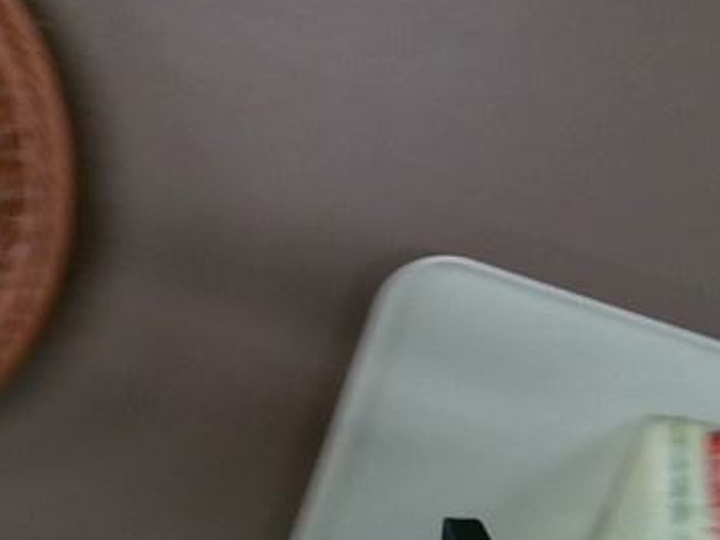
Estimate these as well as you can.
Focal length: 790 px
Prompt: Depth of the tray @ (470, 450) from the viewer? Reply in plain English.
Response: 41.3 cm or so.

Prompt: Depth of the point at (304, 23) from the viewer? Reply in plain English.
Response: 37.7 cm or so.

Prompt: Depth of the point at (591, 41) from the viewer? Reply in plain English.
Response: 37.8 cm or so.

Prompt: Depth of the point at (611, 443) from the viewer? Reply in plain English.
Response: 41.3 cm or so.

